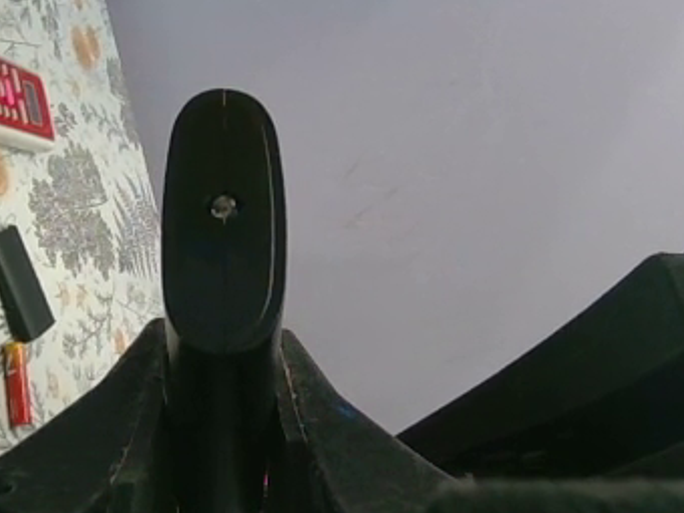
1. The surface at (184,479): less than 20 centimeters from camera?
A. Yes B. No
A
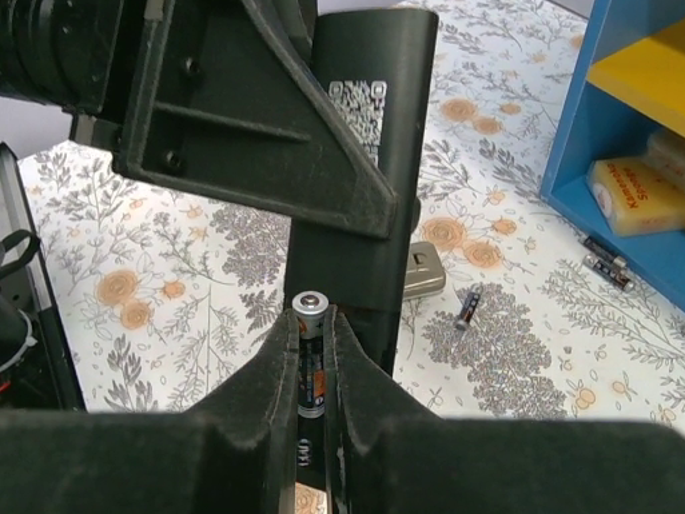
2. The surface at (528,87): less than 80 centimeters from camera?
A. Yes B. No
A
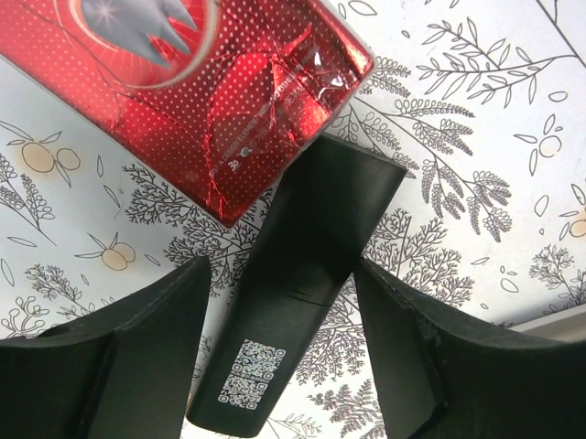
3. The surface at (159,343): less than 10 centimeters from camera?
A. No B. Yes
B
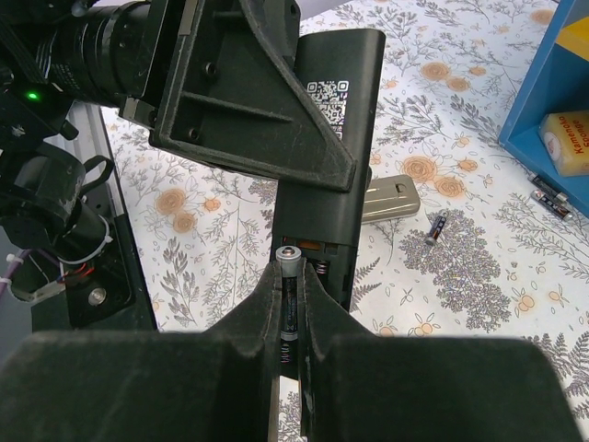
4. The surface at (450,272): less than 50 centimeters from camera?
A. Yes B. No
A
